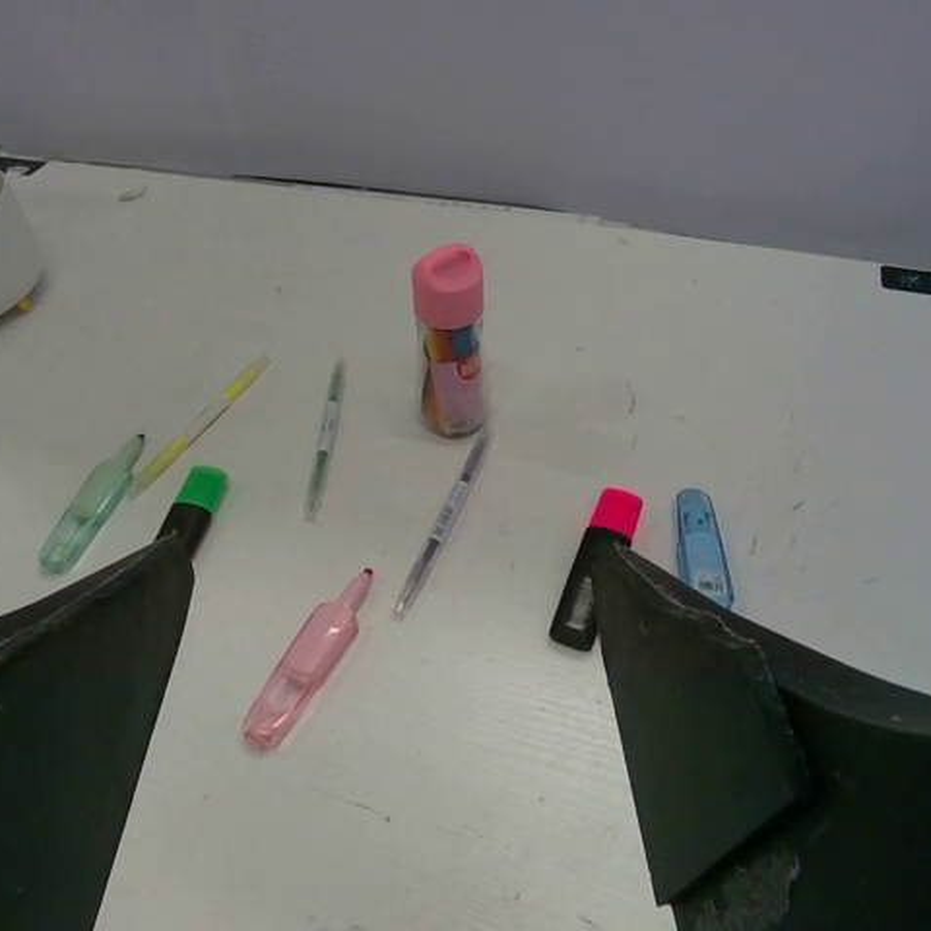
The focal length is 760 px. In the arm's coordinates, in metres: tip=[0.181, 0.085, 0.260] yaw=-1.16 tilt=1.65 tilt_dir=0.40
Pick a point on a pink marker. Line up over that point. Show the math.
Pink marker: pixel (332, 629)
Going straight down, the gripper lands at: (457, 910)
Gap right in the image ≈ -0.063 m
Gap up in the image ≈ 0.135 m
Image right, in the arm's axes = (cos(yaw), sin(yaw)) = (cos(-1.16), sin(-1.16)) = (0.399, -0.917)
Image up, in the arm's axes = (-sin(yaw), cos(yaw)) = (0.917, 0.399)
Move = gap right * image right + gap up * image up = -0.063 * (0.399, -0.917) + 0.135 * (0.917, 0.399) = (0.099, 0.112) m
Target = tip + move = (0.181, 0.085) + (0.099, 0.112) = (0.280, 0.197) m
Distance to move = sqrt(0.099^2 + 0.112^2) = 0.149 m
Already lined up (within 0.02 m)? 0.149 >= 0.02, so no
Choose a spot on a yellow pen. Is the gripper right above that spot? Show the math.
Yellow pen: pixel (202, 421)
Going straight down, the gripper lands at: (457, 910)
Gap right in the image ≈ -0.173 m
Gap up in the image ≈ 0.316 m
Image right, in the arm's axes = (cos(yaw), sin(yaw)) = (cos(-1.16), sin(-1.16)) = (0.399, -0.917)
Image up, in the arm's axes = (-sin(yaw), cos(yaw)) = (0.917, 0.399)
Move = gap right * image right + gap up * image up = -0.173 * (0.399, -0.917) + 0.316 * (0.917, 0.399) = (0.221, 0.285) m
Target = tip + move = (0.181, 0.085) + (0.221, 0.285) = (0.402, 0.370) m
Distance to move = sqrt(0.221^2 + 0.285^2) = 0.361 m
Lined up (within 0.02 m)? 0.361 >= 0.02, so no
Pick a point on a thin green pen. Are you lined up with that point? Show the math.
Thin green pen: pixel (332, 408)
Going straight down, the gripper lands at: (457, 910)
Gap right in the image ≈ -0.080 m
Gap up in the image ≈ 0.322 m
Image right, in the arm's axes = (cos(yaw), sin(yaw)) = (cos(-1.16), sin(-1.16)) = (0.399, -0.917)
Image up, in the arm's axes = (-sin(yaw), cos(yaw)) = (0.917, 0.399)
Move = gap right * image right + gap up * image up = -0.080 * (0.399, -0.917) + 0.322 * (0.917, 0.399) = (0.263, 0.202) m
Target = tip + move = (0.181, 0.085) + (0.263, 0.202) = (0.444, 0.287) m
Distance to move = sqrt(0.263^2 + 0.202^2) = 0.332 m
Lined up (within 0.02 m)? 0.332 >= 0.02, so no
